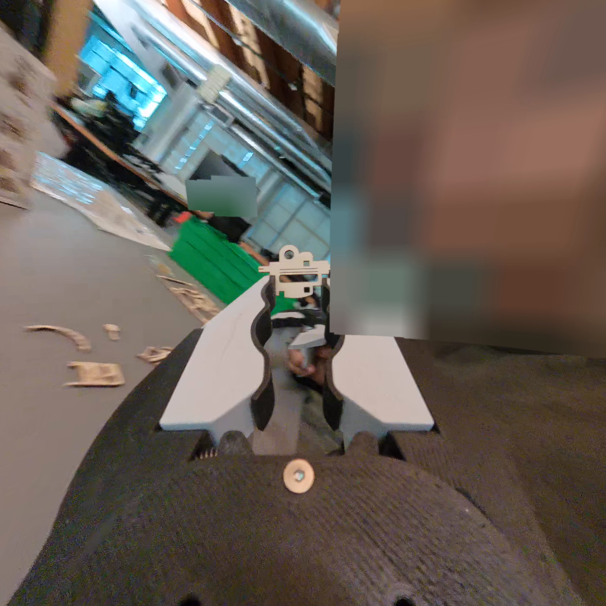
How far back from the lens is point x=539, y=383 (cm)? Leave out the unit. 22.2
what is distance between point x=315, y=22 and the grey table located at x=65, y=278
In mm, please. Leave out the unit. 3205
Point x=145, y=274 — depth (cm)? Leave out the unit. 39.4
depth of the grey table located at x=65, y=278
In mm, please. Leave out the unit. 253
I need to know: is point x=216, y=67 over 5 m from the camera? No
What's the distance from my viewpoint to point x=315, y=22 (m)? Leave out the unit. 2.263
